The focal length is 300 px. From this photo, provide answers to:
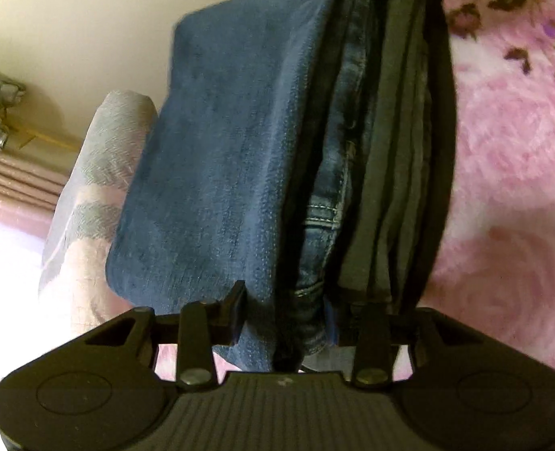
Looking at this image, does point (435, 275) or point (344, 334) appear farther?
point (435, 275)

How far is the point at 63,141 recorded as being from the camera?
48.21 inches

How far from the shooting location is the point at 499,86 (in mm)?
161

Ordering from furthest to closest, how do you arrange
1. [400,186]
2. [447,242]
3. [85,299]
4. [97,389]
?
[85,299] > [447,242] > [400,186] > [97,389]

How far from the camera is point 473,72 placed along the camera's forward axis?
0.181 metres

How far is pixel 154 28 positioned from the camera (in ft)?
2.816

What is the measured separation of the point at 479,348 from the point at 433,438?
32 millimetres

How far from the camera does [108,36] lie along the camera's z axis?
83.4 centimetres

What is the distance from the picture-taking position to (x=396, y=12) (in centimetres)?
15.4

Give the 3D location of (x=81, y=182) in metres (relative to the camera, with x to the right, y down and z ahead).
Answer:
(-0.335, -0.072, 0.425)

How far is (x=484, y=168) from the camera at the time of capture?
0.169 m

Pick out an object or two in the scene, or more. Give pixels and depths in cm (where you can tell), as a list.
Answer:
- dark grey-black garment (403, 153)
- pink rose-patterned blanket (532, 186): 14.1 cm

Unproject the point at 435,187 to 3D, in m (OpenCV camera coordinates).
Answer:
(0.110, -0.026, 0.186)

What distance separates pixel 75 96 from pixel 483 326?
151.2 centimetres

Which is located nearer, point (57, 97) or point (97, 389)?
point (97, 389)

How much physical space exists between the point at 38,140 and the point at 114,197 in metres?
1.262

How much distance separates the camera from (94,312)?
34.6 cm

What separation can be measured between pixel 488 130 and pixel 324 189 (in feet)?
0.490
